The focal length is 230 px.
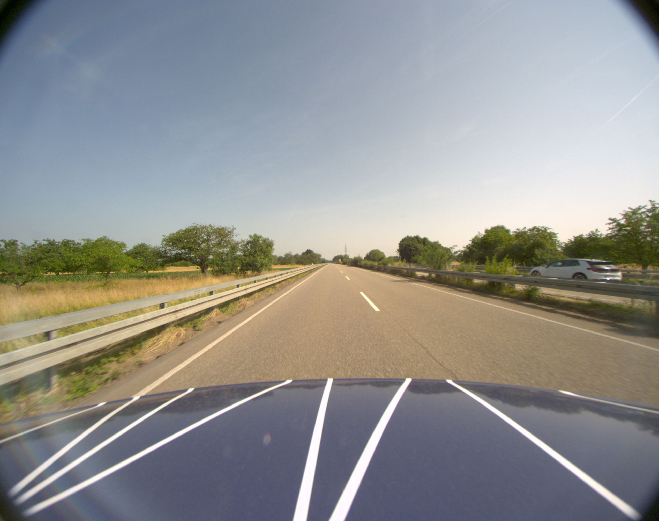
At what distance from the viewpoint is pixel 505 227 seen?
150 ft

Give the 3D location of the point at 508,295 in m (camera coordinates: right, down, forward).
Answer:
(6.88, 1.25, 8.96)

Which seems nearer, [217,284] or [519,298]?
[519,298]

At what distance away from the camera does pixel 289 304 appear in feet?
30.4

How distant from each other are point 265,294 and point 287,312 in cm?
488

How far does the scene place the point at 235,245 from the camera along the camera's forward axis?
37837 millimetres

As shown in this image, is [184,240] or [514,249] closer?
[514,249]

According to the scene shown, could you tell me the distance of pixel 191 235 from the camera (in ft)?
113

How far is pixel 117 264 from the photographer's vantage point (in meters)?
24.2

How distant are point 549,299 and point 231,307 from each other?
12.0m

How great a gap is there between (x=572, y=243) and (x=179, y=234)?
254 ft

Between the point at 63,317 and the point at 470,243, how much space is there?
168 ft

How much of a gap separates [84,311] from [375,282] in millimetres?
16096

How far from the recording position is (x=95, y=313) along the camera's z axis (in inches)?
437

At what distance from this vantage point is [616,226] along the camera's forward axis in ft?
80.6

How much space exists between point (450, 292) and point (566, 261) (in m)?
30.2

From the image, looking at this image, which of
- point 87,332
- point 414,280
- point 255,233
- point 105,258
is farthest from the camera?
point 255,233

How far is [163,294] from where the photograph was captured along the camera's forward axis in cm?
1668

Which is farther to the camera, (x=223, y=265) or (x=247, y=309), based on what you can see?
(x=223, y=265)

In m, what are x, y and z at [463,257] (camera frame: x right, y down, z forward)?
(26.51, -1.12, 46.20)

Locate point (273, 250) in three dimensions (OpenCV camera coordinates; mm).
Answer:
(-9387, -1951, 37681)

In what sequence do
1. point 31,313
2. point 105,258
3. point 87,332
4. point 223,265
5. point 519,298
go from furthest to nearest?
point 223,265, point 105,258, point 31,313, point 519,298, point 87,332

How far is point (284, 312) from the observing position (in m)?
7.84
